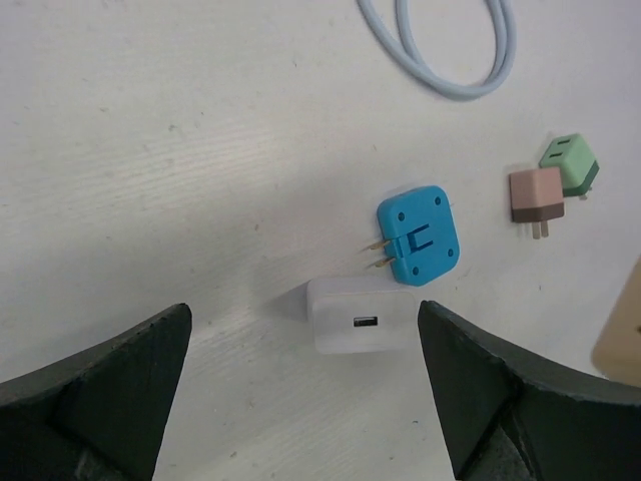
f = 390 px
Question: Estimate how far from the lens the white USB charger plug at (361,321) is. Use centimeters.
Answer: Approximately 20.7 centimeters.

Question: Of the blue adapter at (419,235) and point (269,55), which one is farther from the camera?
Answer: My answer is the blue adapter at (419,235).

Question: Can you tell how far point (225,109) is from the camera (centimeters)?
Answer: I'd estimate 22.0 centimeters.

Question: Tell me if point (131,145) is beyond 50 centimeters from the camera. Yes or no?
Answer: no

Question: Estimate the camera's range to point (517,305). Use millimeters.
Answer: 353 millimeters.

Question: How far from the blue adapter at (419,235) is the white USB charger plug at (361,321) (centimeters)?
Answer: About 9.3 centimeters.

